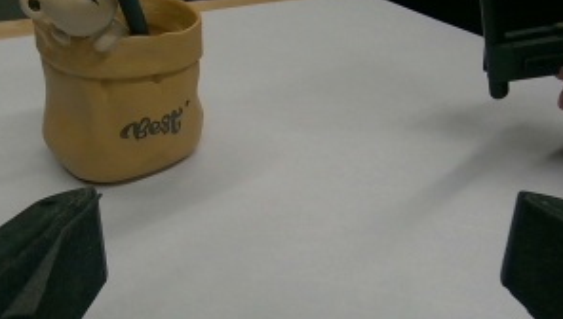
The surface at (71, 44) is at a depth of 0.170 m.
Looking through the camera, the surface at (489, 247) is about 0.221 m away.
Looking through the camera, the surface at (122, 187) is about 0.213 m away.
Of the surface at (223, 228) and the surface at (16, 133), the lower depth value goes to the surface at (223, 228).
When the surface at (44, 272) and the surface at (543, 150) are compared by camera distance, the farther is the surface at (543, 150).
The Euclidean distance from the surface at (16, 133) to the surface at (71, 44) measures 0.101 m.
